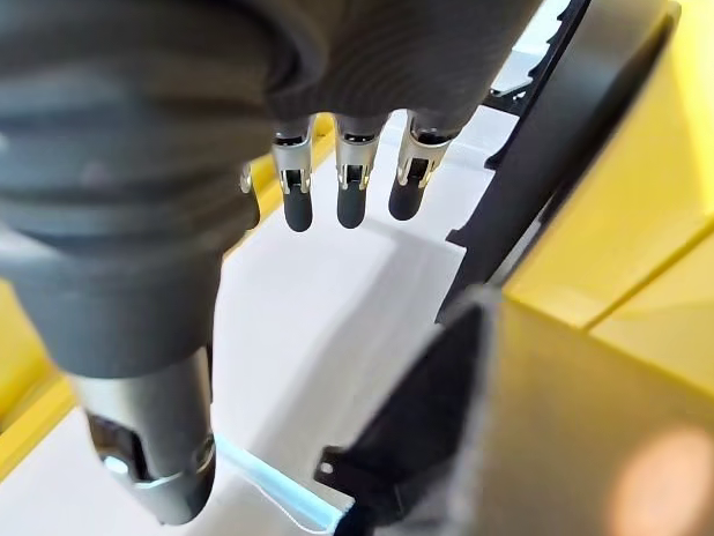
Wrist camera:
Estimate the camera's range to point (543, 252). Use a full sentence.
Measured from the camera, point (543, 252) is 16.8 cm away.

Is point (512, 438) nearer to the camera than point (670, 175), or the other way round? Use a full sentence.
Looking at point (670, 175) and point (512, 438), what sits nearer the lens is point (512, 438).

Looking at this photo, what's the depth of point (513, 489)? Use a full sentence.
In this image, the depth of point (513, 489) is roughly 8.7 cm.

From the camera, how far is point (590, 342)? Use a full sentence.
Along the camera's viewing axis, point (590, 342) is 12.4 cm out.

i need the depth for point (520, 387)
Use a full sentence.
Point (520, 387) appears at a camera distance of 10.4 cm.

